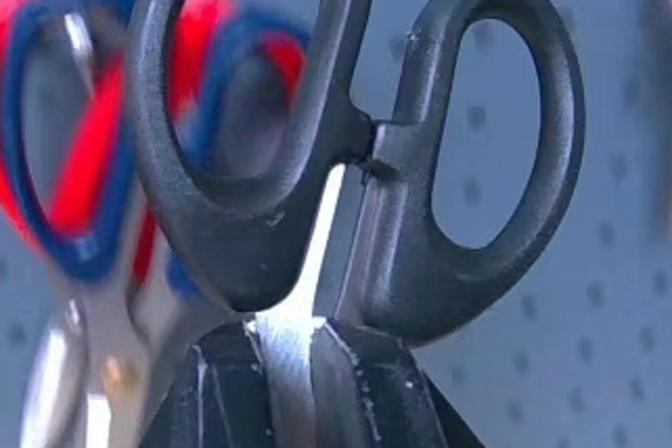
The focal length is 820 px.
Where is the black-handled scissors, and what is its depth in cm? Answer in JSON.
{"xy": [415, 285], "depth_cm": 10.8}
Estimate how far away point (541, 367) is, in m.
0.291
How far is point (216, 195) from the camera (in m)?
0.105
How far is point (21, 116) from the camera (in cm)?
20.2
